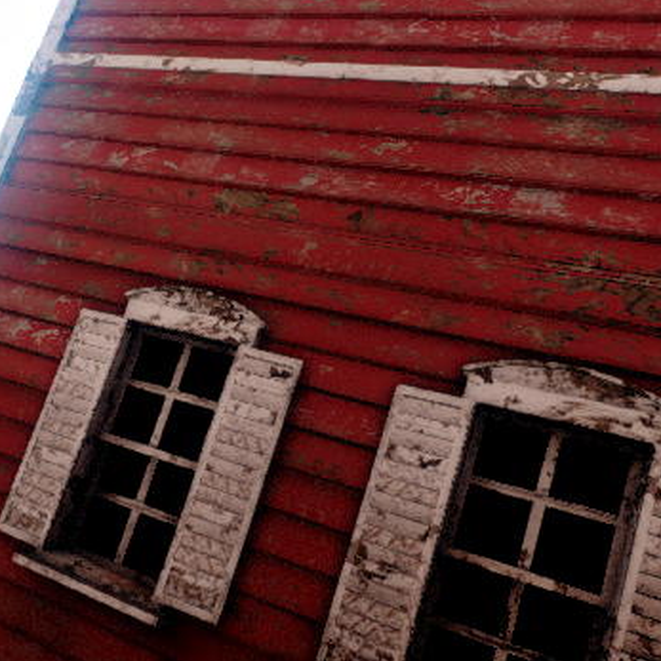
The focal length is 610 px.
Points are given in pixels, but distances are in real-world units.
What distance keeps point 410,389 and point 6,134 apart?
3501mm

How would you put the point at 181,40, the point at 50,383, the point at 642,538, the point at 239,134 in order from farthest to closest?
the point at 181,40 → the point at 239,134 → the point at 50,383 → the point at 642,538

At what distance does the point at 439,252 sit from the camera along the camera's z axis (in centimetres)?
321

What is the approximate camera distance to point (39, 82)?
14.7 feet

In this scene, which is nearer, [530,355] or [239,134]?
[530,355]

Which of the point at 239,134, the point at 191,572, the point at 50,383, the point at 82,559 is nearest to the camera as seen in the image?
the point at 191,572

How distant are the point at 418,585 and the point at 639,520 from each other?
3.10ft

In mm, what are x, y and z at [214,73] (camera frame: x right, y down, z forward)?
(-762, -1634, 4073)

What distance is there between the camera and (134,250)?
377cm

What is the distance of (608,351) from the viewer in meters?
2.83

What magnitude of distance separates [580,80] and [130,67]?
9.38ft

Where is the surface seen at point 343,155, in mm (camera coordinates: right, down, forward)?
(65, -973, 3578)

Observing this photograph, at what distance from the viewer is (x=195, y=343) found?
3.45 metres

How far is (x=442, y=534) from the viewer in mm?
2717

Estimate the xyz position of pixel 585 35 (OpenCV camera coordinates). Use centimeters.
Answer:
(132, -152, 343)

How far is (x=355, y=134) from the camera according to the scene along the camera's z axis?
3.62 metres

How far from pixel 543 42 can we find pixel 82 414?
324 cm

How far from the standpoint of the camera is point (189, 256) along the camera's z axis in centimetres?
365

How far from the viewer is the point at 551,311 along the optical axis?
2.96 meters

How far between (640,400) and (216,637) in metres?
2.25

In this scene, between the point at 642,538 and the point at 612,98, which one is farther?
the point at 612,98

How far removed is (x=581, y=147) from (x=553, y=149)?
13 cm

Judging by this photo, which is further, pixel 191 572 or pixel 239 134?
pixel 239 134
